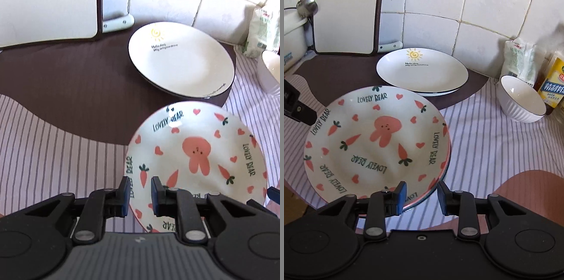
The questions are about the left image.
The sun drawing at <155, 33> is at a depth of 13.5 inches.
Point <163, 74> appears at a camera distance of 12.3 inches.
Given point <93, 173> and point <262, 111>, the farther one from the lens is point <262, 111>.
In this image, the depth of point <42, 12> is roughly 10.6 inches.
